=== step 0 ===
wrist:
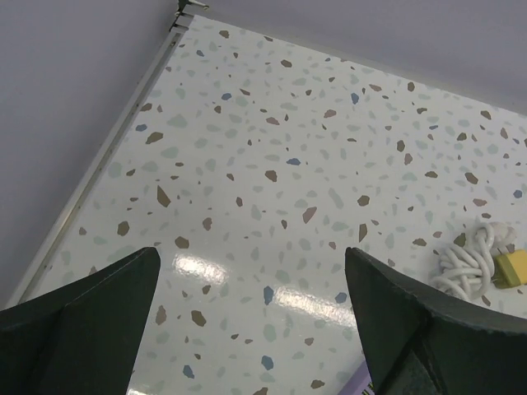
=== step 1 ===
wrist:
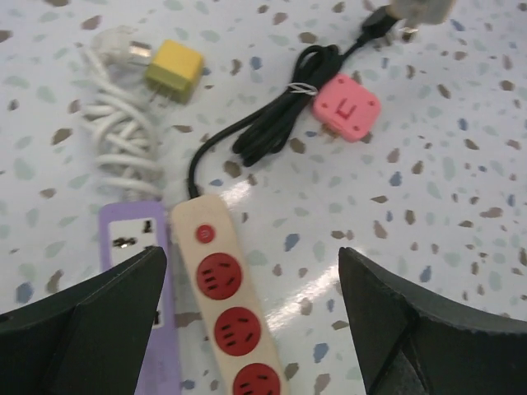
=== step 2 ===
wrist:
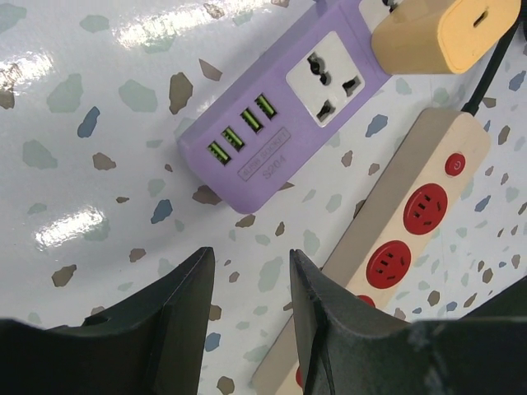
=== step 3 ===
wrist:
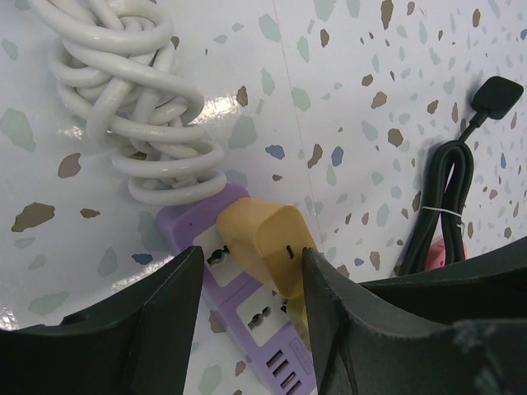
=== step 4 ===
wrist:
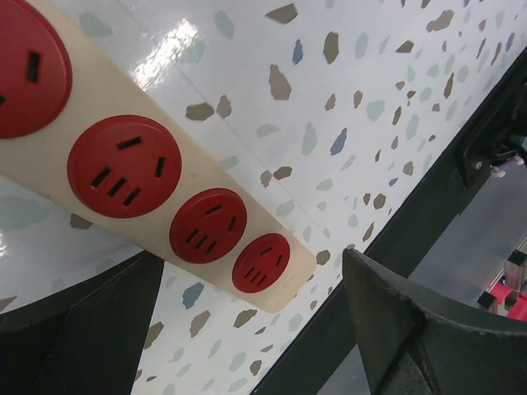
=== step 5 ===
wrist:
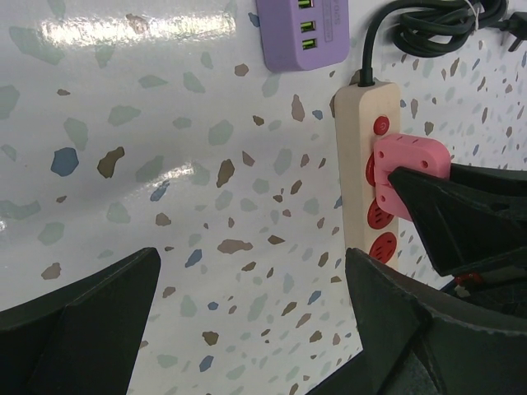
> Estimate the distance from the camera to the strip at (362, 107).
243 mm
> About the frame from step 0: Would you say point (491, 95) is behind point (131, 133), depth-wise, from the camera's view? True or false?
True
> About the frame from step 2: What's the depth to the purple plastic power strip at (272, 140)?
158 mm
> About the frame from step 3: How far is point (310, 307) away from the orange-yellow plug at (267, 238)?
35 mm
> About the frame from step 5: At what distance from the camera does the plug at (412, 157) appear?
226 mm
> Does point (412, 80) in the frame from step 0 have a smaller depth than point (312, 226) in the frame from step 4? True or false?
False
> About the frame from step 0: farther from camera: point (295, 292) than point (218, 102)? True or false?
False
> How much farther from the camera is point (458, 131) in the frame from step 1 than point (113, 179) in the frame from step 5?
191 mm
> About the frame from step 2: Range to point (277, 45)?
166 mm
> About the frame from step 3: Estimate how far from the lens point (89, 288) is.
170 mm
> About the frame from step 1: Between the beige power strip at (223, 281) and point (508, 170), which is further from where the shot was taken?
Point (508, 170)
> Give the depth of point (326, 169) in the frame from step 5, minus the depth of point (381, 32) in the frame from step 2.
126 mm
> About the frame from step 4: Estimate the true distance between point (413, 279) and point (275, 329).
214 mm
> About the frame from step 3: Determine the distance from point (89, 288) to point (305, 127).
170 mm
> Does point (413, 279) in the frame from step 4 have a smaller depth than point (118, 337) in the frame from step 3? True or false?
False
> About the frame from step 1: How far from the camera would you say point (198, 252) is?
256 mm
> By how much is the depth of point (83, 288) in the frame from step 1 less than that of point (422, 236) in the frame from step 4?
263 mm
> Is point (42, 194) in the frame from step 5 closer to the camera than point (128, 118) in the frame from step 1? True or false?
True
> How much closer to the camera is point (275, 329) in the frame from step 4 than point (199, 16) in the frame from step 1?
68 mm
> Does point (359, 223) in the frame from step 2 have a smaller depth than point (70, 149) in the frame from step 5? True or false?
False
